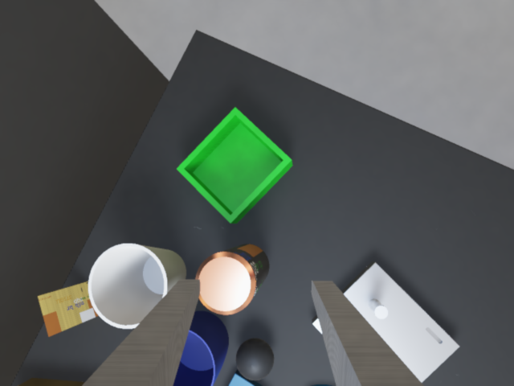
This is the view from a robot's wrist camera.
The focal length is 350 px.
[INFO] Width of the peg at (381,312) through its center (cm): 1.3
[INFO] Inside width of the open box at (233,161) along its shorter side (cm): 7.8
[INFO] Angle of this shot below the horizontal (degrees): 81
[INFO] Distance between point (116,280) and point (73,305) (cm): 8.0
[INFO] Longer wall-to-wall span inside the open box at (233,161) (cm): 8.6
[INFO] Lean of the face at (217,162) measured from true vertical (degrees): 90
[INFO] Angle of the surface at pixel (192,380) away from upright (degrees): 4
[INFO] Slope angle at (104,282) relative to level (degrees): 82
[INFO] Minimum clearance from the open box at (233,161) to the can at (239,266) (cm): 2.7
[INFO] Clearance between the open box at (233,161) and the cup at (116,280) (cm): 7.4
